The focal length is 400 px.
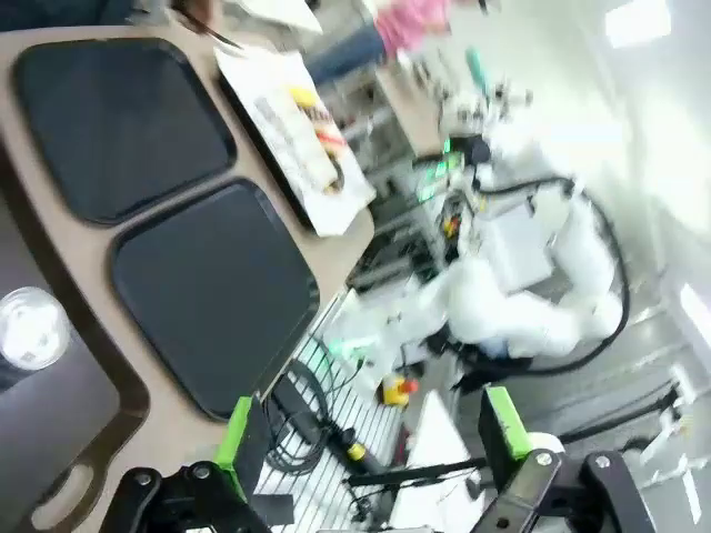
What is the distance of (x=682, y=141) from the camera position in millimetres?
1908

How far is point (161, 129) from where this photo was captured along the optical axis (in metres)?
0.484

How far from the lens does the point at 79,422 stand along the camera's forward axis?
0.285m

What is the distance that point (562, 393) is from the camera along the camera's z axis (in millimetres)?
3352

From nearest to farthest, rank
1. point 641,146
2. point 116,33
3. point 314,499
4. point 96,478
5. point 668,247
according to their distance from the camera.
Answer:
point 96,478, point 116,33, point 314,499, point 641,146, point 668,247

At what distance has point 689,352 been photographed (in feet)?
9.065

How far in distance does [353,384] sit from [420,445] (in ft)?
0.987

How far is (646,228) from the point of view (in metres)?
2.989

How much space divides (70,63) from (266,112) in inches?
14.61

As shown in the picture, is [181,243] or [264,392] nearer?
[181,243]

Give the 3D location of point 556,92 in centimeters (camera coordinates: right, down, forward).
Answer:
(186.6, -188.6, 327.2)

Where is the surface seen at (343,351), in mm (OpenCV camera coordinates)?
(-51, 167, 1026)

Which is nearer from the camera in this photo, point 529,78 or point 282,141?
point 282,141

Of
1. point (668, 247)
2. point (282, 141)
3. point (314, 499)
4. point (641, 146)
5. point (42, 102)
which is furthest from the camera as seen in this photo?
point (668, 247)

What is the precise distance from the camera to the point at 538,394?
3441mm

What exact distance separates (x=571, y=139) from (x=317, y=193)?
12.114ft

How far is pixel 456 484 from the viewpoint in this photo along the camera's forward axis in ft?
4.286

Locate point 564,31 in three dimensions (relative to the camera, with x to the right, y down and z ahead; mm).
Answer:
(1738, -2207, 2663)

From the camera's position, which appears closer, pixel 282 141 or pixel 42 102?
pixel 42 102

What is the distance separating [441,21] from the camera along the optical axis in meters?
2.164

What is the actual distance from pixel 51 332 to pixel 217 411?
0.268m

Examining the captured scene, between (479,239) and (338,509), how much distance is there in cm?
207.5

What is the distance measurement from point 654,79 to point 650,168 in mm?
835
